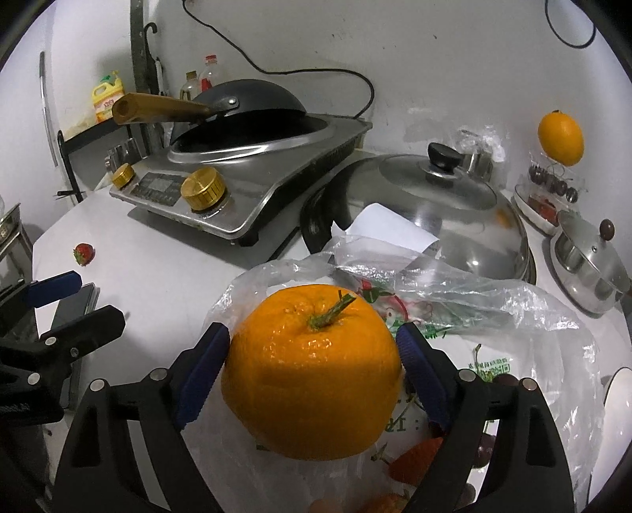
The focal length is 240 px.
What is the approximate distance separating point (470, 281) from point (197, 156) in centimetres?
31.3

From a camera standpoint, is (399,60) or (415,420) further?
(399,60)

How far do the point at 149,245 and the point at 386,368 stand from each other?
1.048 feet

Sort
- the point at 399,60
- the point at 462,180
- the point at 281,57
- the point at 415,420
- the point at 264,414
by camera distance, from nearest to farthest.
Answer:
the point at 264,414
the point at 415,420
the point at 462,180
the point at 399,60
the point at 281,57

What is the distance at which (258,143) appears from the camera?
0.265 meters

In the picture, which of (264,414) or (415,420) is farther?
(415,420)

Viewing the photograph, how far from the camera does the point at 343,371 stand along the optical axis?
0.264 ft

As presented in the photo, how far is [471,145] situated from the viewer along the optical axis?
304mm

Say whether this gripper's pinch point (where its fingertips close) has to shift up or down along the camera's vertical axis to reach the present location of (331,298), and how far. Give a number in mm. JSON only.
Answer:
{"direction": "up", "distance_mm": 18}

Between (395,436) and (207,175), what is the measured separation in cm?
24.4

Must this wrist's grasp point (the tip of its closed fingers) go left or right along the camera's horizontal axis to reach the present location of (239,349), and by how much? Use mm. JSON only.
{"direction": "left", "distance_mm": 32}

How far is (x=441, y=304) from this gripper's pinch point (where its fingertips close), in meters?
0.097

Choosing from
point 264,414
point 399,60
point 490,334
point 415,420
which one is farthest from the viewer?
point 399,60

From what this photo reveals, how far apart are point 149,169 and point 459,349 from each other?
1.420ft

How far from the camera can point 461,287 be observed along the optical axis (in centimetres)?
14.7

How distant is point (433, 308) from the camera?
163 millimetres

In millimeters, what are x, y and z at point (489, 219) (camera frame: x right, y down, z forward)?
(181, -40, 199)

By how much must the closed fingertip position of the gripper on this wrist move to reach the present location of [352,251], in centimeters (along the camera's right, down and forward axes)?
(2.5, -4.1, 3.3)

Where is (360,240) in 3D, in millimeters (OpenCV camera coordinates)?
(32, -12, 163)

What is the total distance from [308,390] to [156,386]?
5.3 cm

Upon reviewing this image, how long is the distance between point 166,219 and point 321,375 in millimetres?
343

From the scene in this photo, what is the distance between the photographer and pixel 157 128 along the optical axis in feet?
2.383

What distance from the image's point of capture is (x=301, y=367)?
0.079m

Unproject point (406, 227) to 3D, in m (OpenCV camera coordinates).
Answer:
(0.065, -0.021, 0.161)

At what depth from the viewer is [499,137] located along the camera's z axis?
0.280 m

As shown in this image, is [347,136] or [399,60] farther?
[399,60]

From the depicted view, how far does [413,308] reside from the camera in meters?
0.169
